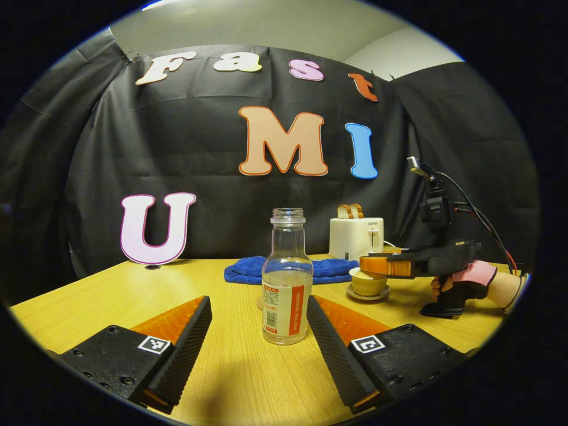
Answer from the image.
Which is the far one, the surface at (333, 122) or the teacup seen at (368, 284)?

The surface at (333, 122)

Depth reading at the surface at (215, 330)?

~0.204 m

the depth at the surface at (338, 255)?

~0.595 m

